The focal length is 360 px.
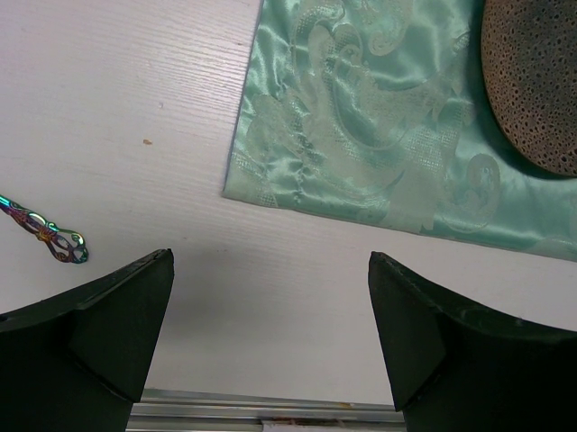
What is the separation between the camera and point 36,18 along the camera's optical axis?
239mm

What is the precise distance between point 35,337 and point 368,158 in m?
0.27

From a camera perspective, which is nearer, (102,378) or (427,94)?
(102,378)

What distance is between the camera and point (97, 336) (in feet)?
0.30

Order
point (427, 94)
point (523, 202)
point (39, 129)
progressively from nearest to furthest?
point (39, 129) < point (427, 94) < point (523, 202)

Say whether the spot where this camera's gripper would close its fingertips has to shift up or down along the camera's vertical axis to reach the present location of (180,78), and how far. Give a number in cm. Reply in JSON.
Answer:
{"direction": "up", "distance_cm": 12.2}

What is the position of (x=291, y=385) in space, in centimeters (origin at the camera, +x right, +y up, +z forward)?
(0.9, -15.7, 33.2)

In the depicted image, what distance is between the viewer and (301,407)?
0.34 m

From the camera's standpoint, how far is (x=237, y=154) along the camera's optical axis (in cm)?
27.6

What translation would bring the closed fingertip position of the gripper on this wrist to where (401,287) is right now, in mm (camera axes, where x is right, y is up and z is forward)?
(42, -4, -42)

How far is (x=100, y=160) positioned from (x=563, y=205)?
42.2 centimetres

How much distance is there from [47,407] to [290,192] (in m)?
0.23

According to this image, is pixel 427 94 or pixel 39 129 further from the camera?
pixel 427 94

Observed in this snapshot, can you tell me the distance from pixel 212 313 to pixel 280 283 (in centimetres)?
6.4

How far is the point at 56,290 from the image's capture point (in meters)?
0.28

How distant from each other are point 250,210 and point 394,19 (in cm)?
19.2

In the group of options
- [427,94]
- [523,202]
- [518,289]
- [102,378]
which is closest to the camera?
[102,378]

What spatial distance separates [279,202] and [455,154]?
0.540 feet

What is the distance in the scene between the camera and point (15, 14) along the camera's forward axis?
0.775 feet

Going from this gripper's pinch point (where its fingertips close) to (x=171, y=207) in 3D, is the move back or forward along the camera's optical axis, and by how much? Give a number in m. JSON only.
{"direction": "forward", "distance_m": 0.130}

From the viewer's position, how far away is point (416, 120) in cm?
30.1

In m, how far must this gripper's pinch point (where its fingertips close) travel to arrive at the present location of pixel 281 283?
0.17

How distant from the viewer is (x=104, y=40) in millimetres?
248

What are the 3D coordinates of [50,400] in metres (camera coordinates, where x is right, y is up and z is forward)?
(-0.049, -0.038, 0.074)

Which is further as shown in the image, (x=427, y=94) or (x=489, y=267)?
(x=489, y=267)

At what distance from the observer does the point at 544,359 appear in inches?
1.92

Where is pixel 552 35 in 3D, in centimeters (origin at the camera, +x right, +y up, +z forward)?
(23.6, 16.1, 30.6)
